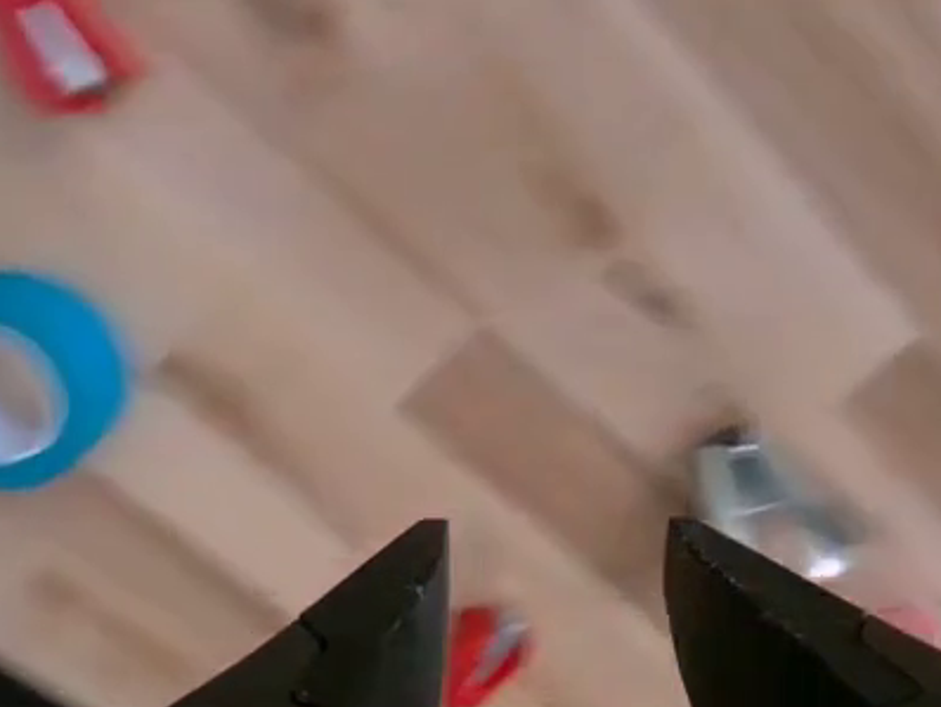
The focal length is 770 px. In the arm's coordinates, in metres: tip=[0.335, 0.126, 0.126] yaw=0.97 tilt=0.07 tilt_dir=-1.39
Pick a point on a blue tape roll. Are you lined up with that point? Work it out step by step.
Blue tape roll: at (3, 377)
Going straight down, the gripper lands at: (548, 299)
Gap right in the image ≈ -0.174 m
Gap up in the image ≈ -0.025 m
Image right, in the arm's axes = (cos(yaw), sin(yaw)) = (cos(0.97), sin(0.97)) = (0.565, 0.825)
Image up, in the arm's axes = (-sin(yaw), cos(yaw)) = (-0.825, 0.565)
Move = gap right * image right + gap up * image up = -0.174 * (0.565, 0.825) + (-0.025) * (-0.825, 0.565) = (-0.078, -0.158) m
Goal = tip + move = (0.335, 0.126) + (-0.078, -0.158) = (0.257, -0.032) m
Length of the move = sqrt((-0.078)^2 + (-0.158)^2) = 0.176 m
Lined up (within 0.02 m)? 0.176 >= 0.02, so no
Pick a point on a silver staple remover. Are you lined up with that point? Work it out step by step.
Silver staple remover: at (764, 504)
Going straight down, the gripper lands at: (548, 299)
Gap right in the image ≈ 0.075 m
Gap up in the image ≈ -0.070 m
Image right, in the arm's axes = (cos(yaw), sin(yaw)) = (cos(0.97), sin(0.97)) = (0.565, 0.825)
Image up, in the arm's axes = (-sin(yaw), cos(yaw)) = (-0.825, 0.565)
Move = gap right * image right + gap up * image up = 0.075 * (0.565, 0.825) + (-0.070) * (-0.825, 0.565) = (0.100, 0.022) m
Goal = tip + move = (0.335, 0.126) + (0.100, 0.022) = (0.435, 0.148) m
Length of the move = sqrt(0.100^2 + 0.022^2) = 0.102 m
Lined up (within 0.02 m)? 0.102 >= 0.02, so no
